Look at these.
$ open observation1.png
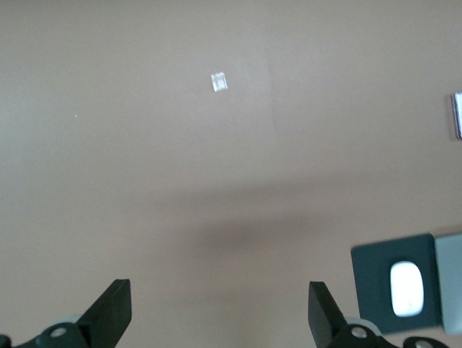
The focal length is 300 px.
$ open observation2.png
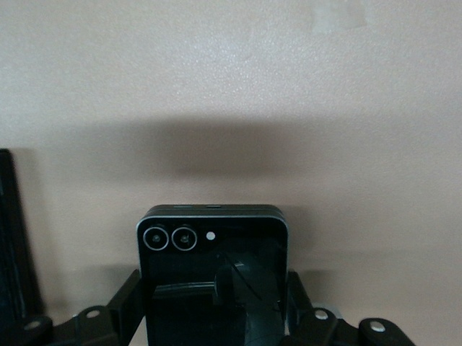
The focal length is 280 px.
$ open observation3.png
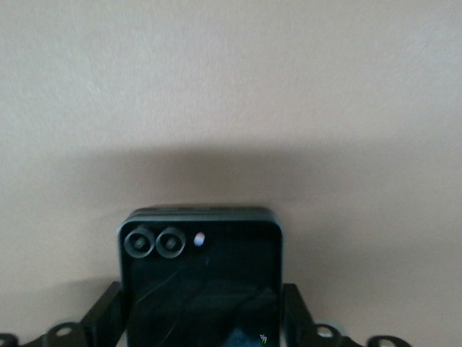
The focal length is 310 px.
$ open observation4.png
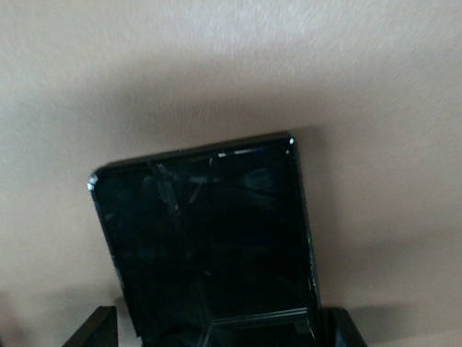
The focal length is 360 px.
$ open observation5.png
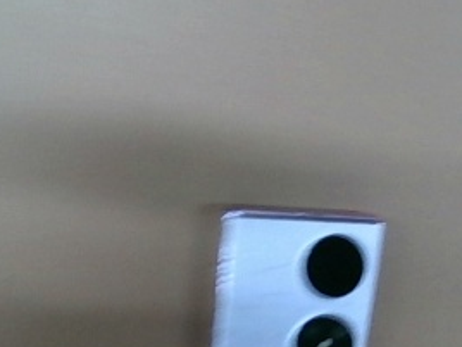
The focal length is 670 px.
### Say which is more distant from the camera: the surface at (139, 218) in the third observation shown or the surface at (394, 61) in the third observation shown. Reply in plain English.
Farther: the surface at (394, 61) in the third observation shown

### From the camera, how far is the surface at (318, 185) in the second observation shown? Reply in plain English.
About 13.6 centimeters from the camera.

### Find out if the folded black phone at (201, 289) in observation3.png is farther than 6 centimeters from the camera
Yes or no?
Yes

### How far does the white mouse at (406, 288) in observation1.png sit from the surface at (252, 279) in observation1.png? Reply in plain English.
Best guess: 30.2 centimeters.

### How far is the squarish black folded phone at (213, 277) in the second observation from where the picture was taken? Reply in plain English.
Roughly 13.3 centimeters.

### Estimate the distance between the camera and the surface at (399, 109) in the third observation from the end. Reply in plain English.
The depth is 16.6 centimeters.

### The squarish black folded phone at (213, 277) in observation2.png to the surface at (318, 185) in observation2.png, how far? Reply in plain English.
It's about 6.7 centimeters.

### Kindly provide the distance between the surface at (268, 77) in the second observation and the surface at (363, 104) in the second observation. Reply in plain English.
Roughly 4.4 centimeters.

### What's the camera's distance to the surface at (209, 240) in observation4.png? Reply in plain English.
About 12.1 centimeters from the camera.

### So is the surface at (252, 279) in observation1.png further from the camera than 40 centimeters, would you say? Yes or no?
Yes

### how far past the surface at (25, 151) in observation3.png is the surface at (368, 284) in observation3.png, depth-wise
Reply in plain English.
Something like 3.4 centimeters.

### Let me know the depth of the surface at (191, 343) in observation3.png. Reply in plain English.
It's roughly 13.0 centimeters from the lens.

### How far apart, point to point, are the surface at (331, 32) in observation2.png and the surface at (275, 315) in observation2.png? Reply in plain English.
Somewhere around 13.2 centimeters.

